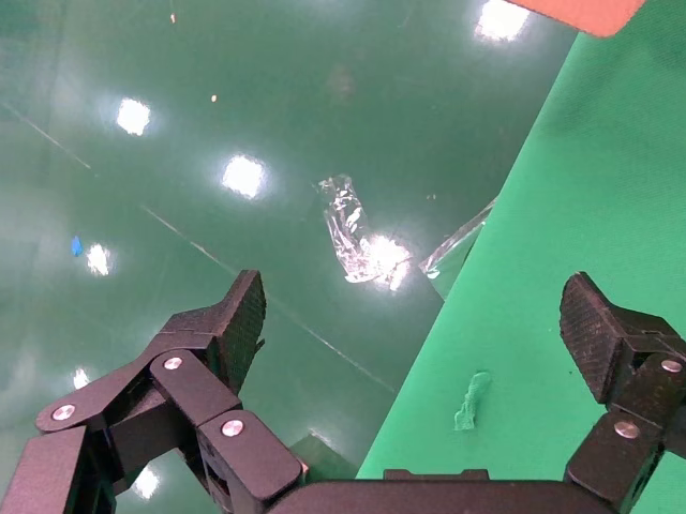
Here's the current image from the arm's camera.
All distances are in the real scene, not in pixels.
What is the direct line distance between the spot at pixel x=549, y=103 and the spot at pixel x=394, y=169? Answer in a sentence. That's roughly 11.1 cm.
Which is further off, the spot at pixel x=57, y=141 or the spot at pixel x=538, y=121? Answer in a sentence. The spot at pixel x=57, y=141 is further.
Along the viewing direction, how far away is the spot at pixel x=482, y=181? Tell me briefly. 28.9 cm or so.
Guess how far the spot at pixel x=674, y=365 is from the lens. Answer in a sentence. I'd estimate 9.6 cm.
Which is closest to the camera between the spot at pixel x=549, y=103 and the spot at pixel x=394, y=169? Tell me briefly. The spot at pixel x=549, y=103, it seems.
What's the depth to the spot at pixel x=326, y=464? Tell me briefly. Roughly 37.7 cm from the viewpoint.
